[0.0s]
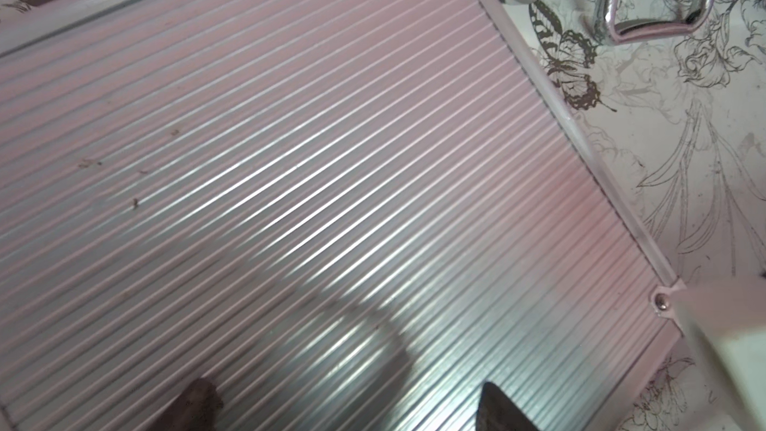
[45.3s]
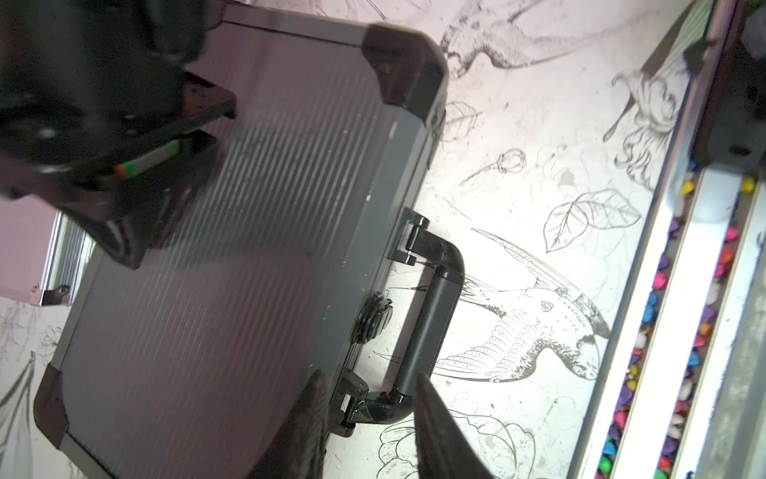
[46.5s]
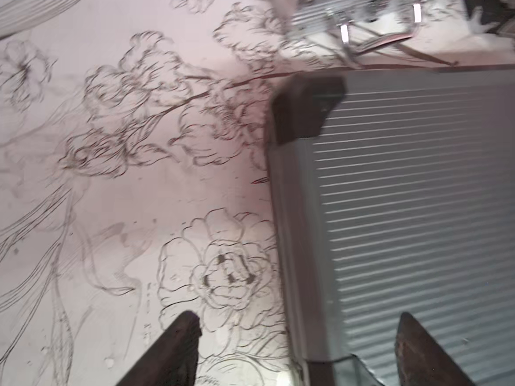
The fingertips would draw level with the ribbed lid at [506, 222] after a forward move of 0.091 metres.
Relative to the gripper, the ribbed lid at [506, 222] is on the right.
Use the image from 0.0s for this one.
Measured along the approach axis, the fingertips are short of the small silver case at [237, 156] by 0.051 metres.
